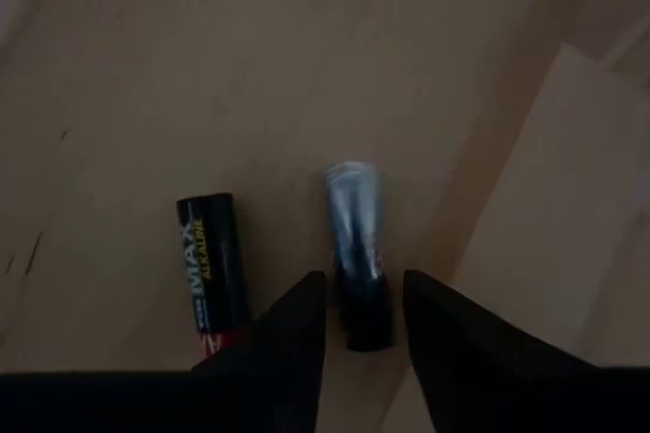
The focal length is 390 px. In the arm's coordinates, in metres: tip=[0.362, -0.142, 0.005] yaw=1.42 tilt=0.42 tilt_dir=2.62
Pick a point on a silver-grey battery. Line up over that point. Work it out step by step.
Silver-grey battery: pixel (355, 245)
Spot straight below the gripper: (364, 287)
Error right in the picture ≈ -0.004 m
Error up in the picture ≈ 0.012 m
Picture right, in the arm's axes = (cos(yaw), sin(yaw)) = (cos(1.42), sin(1.42)) = (0.150, 0.989)
Picture up, in the arm's axes = (-sin(yaw), cos(yaw)) = (-0.989, 0.150)
Move = error right · picture right + error up · picture up = -0.004 · (0.150, 0.989) + 0.012 · (-0.989, 0.150) = (-0.012, -0.002) m
New position = tip + move = (0.362, -0.142) + (-0.012, -0.002) = (0.350, -0.144) m
Distance to move = √((-0.012)² + (-0.002)²) = 0.012 m
Lined up already (within 0.02 m)? 0.012 < 0.02, so yes
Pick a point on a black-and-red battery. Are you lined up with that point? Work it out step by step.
Black-and-red battery: pixel (208, 271)
Spot straight below the gripper: (364, 287)
Error right in the picture ≈ -0.041 m
Error up in the picture ≈ 0.006 m
Picture right, in the arm's axes = (cos(yaw), sin(yaw)) = (cos(1.42), sin(1.42)) = (0.150, 0.989)
Picture up, in the arm's axes = (-sin(yaw), cos(yaw)) = (-0.989, 0.150)
Move = error right · picture right + error up · picture up = -0.041 · (0.150, 0.989) + 0.006 · (-0.989, 0.150) = (-0.012, -0.040) m
New position = tip + move = (0.362, -0.142) + (-0.012, -0.040) = (0.350, -0.182) m
Distance to move = √((-0.012)² + (-0.040)²) = 0.042 m
Lined up (within 0.02 m)? 0.042 ≥ 0.02, so no
